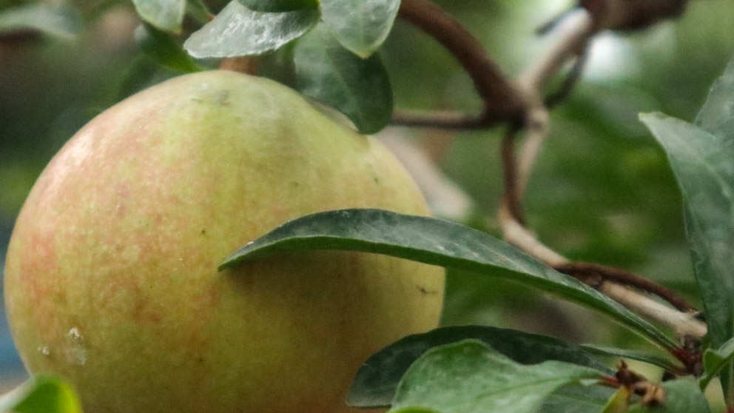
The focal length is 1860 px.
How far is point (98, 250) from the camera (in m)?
0.269
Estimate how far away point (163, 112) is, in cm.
27.9
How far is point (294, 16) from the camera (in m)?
0.277
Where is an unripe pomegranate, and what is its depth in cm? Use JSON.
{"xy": [201, 324], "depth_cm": 26.7}
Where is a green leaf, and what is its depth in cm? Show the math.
Location: (435, 252)
Edge pixels: (246, 246), (672, 342)
Size in the image = √((672 - 246)² + (342 - 246)²) = 437 px
Physical size ≈ 6.2 cm
Distance = focal length × physical size / size in the image = 1860 × 6.2 / 437 = 26.4 cm
